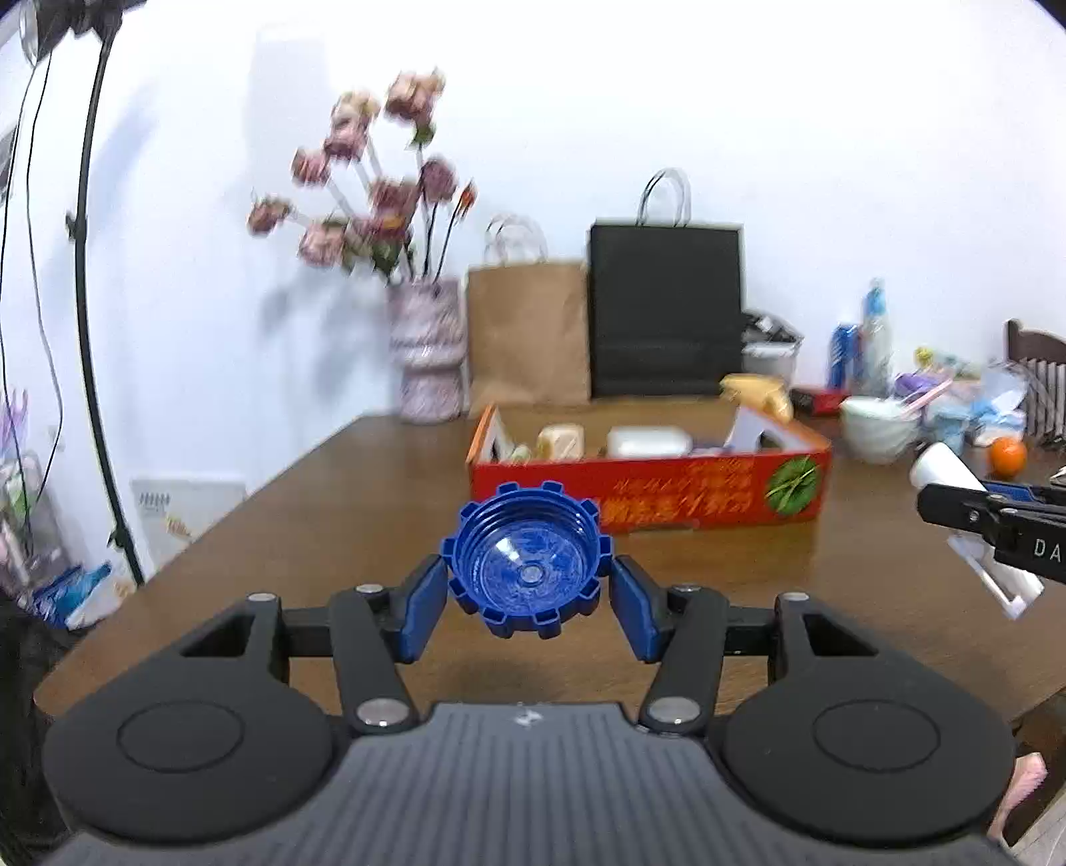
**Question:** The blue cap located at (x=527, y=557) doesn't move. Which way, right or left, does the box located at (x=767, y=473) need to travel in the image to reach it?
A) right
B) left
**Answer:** B) left

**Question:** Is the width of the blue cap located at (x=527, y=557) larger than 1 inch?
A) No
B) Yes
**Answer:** B) Yes

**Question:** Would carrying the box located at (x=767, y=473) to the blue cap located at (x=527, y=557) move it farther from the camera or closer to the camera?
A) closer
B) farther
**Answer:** A) closer

